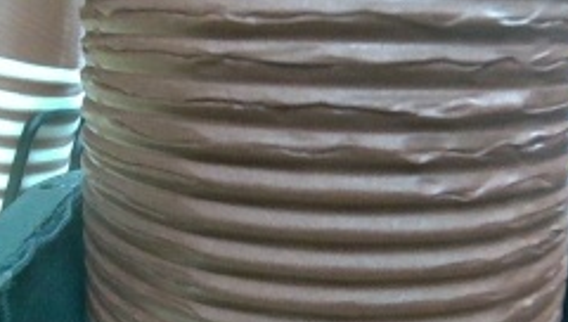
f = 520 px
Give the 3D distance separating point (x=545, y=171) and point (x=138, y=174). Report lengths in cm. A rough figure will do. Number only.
5

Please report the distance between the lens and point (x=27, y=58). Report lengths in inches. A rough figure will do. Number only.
10

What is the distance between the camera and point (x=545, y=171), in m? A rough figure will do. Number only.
0.06

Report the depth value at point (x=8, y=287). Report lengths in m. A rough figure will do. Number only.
0.06

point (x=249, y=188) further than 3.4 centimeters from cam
Yep

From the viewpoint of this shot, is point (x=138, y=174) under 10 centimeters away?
Yep

